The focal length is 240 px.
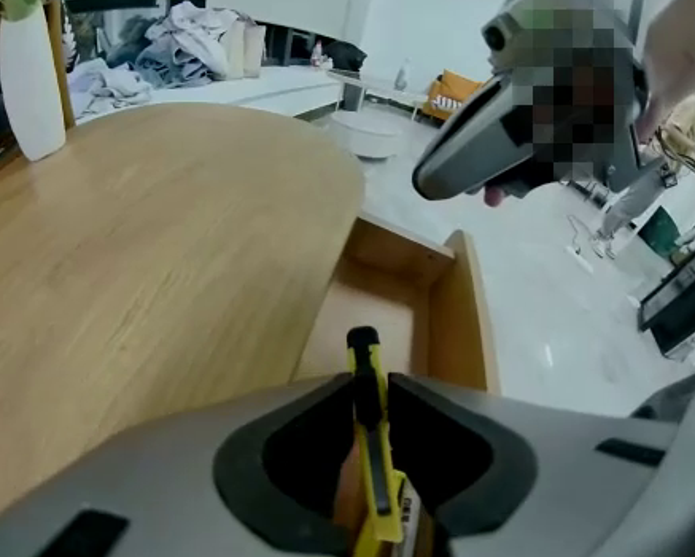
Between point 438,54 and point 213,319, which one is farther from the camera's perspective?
point 438,54

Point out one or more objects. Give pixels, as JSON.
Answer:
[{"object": "table", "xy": [102, 280]}]

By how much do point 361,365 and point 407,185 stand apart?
134.6cm

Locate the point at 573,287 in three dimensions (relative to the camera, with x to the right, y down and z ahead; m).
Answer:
(1.185, 0.069, 0.961)

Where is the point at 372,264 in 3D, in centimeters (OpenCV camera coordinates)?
(3.3, -1.7, 30.7)

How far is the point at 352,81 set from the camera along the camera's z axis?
0.96 m

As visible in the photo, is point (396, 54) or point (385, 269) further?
point (396, 54)

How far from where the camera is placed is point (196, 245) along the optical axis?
137mm

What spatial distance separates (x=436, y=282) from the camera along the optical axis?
29.4cm

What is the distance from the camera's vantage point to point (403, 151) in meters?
1.66

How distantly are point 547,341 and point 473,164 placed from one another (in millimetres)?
959

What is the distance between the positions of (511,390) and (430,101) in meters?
3.04

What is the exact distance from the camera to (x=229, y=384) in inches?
3.71

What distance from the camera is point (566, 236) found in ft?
4.41

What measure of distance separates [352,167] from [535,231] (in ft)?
5.18

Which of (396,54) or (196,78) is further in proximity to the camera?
(396,54)

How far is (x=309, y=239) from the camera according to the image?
159 millimetres

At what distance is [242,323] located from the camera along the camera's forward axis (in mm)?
113
